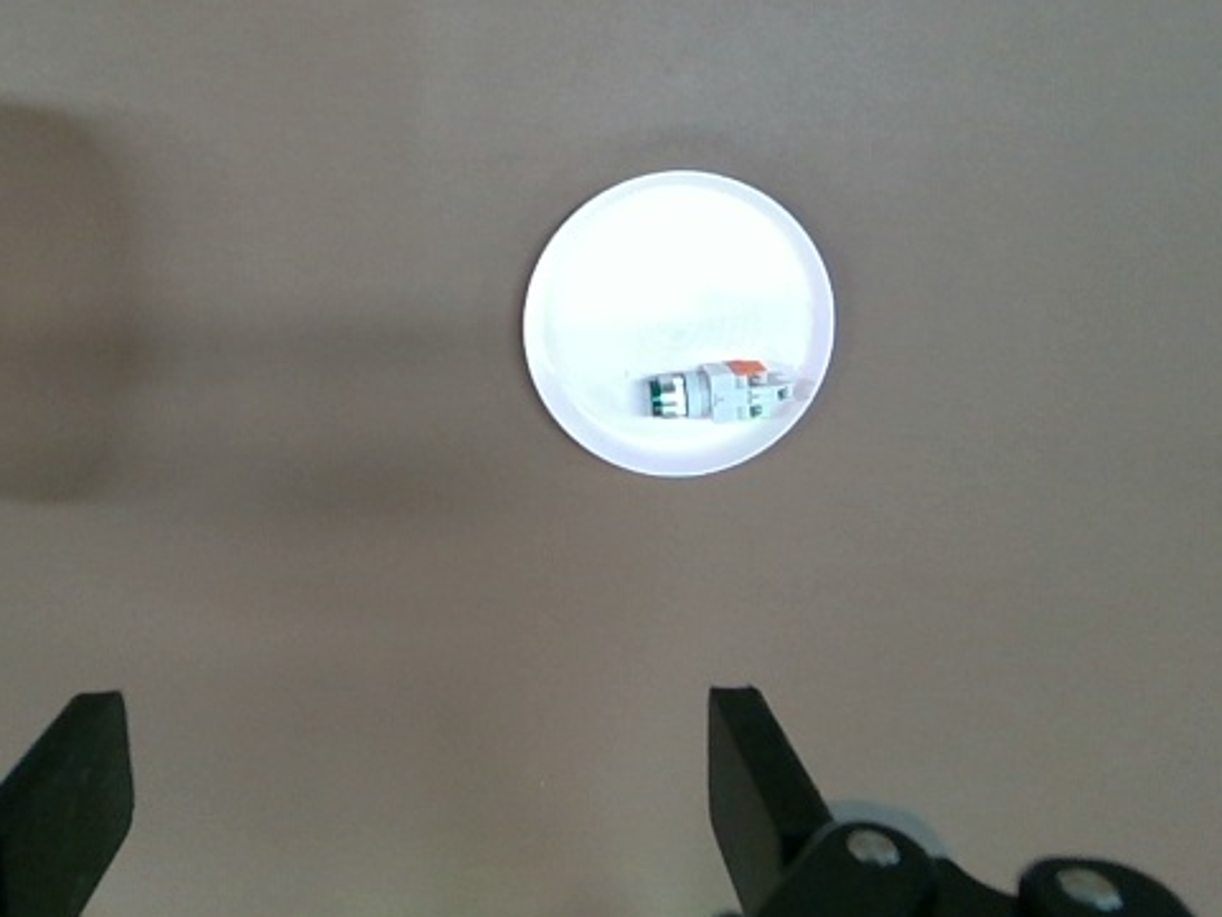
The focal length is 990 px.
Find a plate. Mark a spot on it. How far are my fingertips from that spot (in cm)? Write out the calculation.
Where the fingertips would meet: at (418, 704), depth: about 16.4 cm
Plate: at (684, 267), depth: about 59.7 cm
Forward = object depth - fingertip depth = 59.7 - 16.4 = 43.3 cm
Right of the fingertips: about 13.3 cm
Down from the fingertips: about -10.8 cm
Straight-line distance = sqrt(forward^2 + right^2 + down^2) = sqrt(43.3^2 + 13.3^2 + (-10.8)^2) = 46.6 cm
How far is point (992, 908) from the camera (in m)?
0.101
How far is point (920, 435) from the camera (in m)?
0.608
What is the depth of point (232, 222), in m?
0.611
